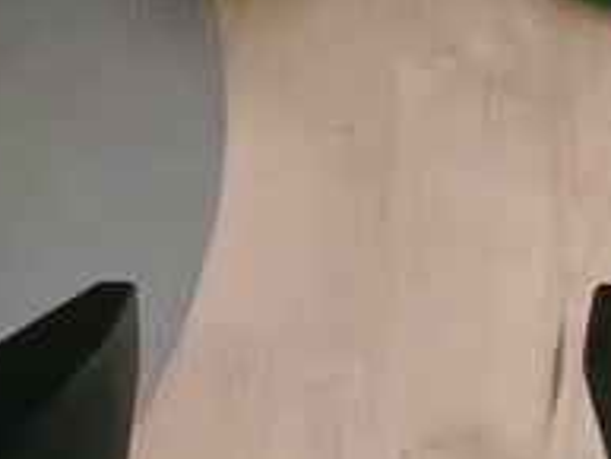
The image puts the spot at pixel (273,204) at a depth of 11 inches.
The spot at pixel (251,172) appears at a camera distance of 11 inches.
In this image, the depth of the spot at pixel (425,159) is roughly 11 inches.
